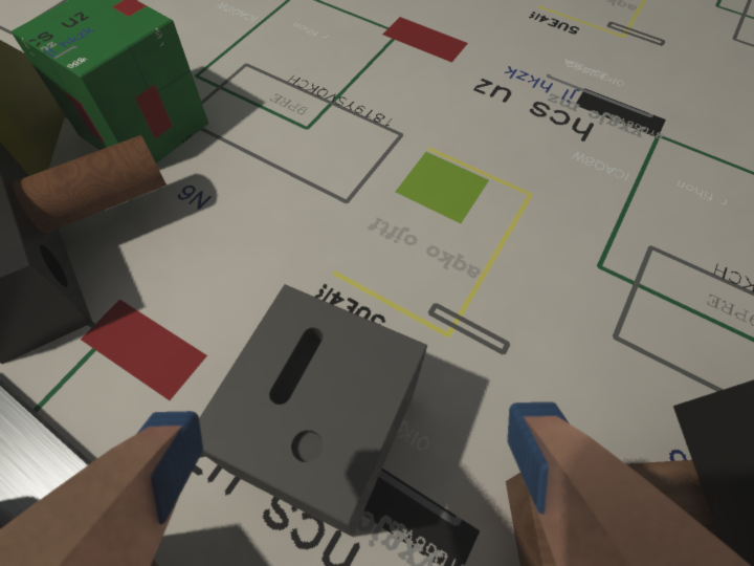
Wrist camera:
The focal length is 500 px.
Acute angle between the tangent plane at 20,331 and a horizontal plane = 90 degrees
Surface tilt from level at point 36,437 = 0 degrees
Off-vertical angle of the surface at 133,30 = 90 degrees
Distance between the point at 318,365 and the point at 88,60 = 20.7 cm
